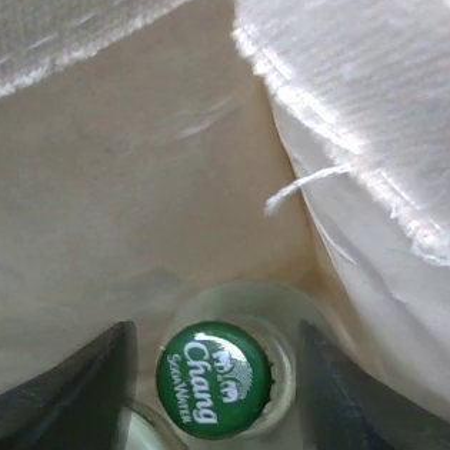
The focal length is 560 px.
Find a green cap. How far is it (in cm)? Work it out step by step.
Pixel: (215, 377)
Edges: (188, 328), (239, 430)
Apparent span = √((239 - 188)² + (430 - 328)²) = 114 px
True span ≈ 2.6 cm
Depth = focal length × true span / apparent span = 560 × 2.6 / 114 = 12.8 cm
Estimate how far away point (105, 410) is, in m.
0.11
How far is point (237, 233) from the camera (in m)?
0.15
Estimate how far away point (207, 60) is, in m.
0.08
